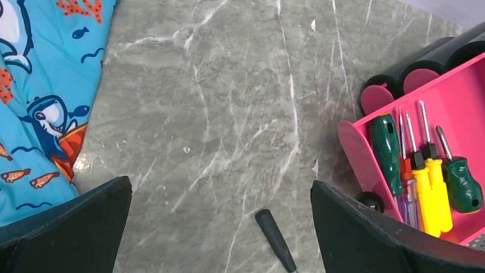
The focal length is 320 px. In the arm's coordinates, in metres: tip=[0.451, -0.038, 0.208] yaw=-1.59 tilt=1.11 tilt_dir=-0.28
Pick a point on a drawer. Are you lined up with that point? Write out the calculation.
Drawer: pixel (464, 97)
Where the gripper would land if it went straight down: (139, 194)
Error right in the picture ≈ 0.320 m
Error up in the picture ≈ 0.109 m
Picture right, in the arm's axes = (cos(yaw), sin(yaw)) = (cos(-1.59), sin(-1.59)) = (-0.019, -1.000)
Picture up, in the arm's axes = (-sin(yaw), cos(yaw)) = (1.000, -0.019)
Move = error right × picture right + error up × picture up = 0.320 × (-0.019, -1.000) + 0.109 × (1.000, -0.019) = (0.103, -0.322) m
Target = tip + move = (0.451, -0.038) + (0.103, -0.322) = (0.554, -0.360) m
Distance to move = √(0.103² + (-0.322)²) = 0.338 m
Lined up (within 0.02 m)? 0.338 ≥ 0.02, so no
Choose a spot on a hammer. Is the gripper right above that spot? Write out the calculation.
Hammer: pixel (280, 243)
Where the gripper would land if it went straight down: (139, 194)
Error right in the picture ≈ 0.161 m
Error up in the picture ≈ -0.054 m
Picture right, in the arm's axes = (cos(yaw), sin(yaw)) = (cos(-1.59), sin(-1.59)) = (-0.019, -1.000)
Picture up, in the arm's axes = (-sin(yaw), cos(yaw)) = (1.000, -0.019)
Move = error right × picture right + error up × picture up = 0.161 × (-0.019, -1.000) + (-0.054) × (1.000, -0.019) = (-0.057, -0.160) m
Target = tip + move = (0.451, -0.038) + (-0.057, -0.160) = (0.394, -0.198) m
Distance to move = √((-0.057)² + (-0.160)²) = 0.170 m
Lined up (within 0.02 m)? 0.170 ≥ 0.02, so no
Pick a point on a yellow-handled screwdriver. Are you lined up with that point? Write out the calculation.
Yellow-handled screwdriver: pixel (432, 201)
Where the gripper would land if it went straight down: (139, 194)
Error right in the picture ≈ 0.284 m
Error up in the picture ≈ -0.006 m
Picture right, in the arm's axes = (cos(yaw), sin(yaw)) = (cos(-1.59), sin(-1.59)) = (-0.019, -1.000)
Picture up, in the arm's axes = (-sin(yaw), cos(yaw)) = (1.000, -0.019)
Move = error right × picture right + error up × picture up = 0.284 × (-0.019, -1.000) + (-0.006) × (1.000, -0.019) = (-0.011, -0.284) m
Target = tip + move = (0.451, -0.038) + (-0.011, -0.284) = (0.440, -0.322) m
Distance to move = √((-0.011)² + (-0.284)²) = 0.284 m
Lined up (within 0.02 m)? 0.284 ≥ 0.02, so no
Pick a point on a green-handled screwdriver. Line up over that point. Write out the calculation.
Green-handled screwdriver: pixel (384, 155)
Where the gripper would land if it went straight down: (139, 194)
Error right in the picture ≈ 0.217 m
Error up in the picture ≈ 0.040 m
Picture right, in the arm's axes = (cos(yaw), sin(yaw)) = (cos(-1.59), sin(-1.59)) = (-0.019, -1.000)
Picture up, in the arm's axes = (-sin(yaw), cos(yaw)) = (1.000, -0.019)
Move = error right × picture right + error up × picture up = 0.217 × (-0.019, -1.000) + 0.040 × (1.000, -0.019) = (0.036, -0.218) m
Target = tip + move = (0.451, -0.038) + (0.036, -0.218) = (0.487, -0.256) m
Distance to move = √(0.036² + (-0.218)²) = 0.221 m
Lined up before moving (within 0.02 m)? 0.221 ≥ 0.02, so no
